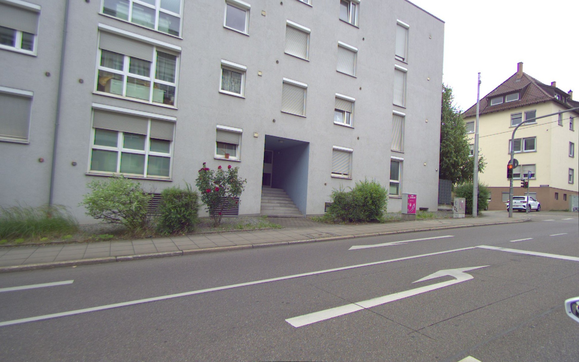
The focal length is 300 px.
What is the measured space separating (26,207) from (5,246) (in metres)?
1.18

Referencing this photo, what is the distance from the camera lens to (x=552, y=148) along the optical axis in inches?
1250

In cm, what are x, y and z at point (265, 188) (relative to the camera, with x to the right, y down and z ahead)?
(-144, 26, 1626)

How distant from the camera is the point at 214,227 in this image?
10.3m

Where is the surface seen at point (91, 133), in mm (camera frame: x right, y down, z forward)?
(-7087, -1697, 10529)

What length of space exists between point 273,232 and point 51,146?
7.76 meters

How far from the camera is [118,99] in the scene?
1076cm

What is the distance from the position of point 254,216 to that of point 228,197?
2.45 m

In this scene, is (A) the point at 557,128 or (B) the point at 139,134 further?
(A) the point at 557,128

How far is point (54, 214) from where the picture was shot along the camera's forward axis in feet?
28.6

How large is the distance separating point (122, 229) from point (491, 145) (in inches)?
1570

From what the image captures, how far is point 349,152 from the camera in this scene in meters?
16.5

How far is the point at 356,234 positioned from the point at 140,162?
8.43 meters

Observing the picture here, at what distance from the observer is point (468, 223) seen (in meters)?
14.0

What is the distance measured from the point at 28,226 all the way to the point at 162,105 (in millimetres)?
5734

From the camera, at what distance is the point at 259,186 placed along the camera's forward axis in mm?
16299

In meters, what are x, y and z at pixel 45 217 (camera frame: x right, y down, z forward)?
(-7.00, 0.95, 8.42)

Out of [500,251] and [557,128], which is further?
[557,128]

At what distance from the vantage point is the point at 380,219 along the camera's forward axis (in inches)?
535

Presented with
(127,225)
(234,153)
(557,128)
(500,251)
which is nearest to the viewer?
(500,251)

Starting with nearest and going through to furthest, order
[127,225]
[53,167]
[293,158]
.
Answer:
[127,225] → [53,167] → [293,158]

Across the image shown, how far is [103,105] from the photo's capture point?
10.5 m

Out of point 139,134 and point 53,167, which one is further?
point 139,134
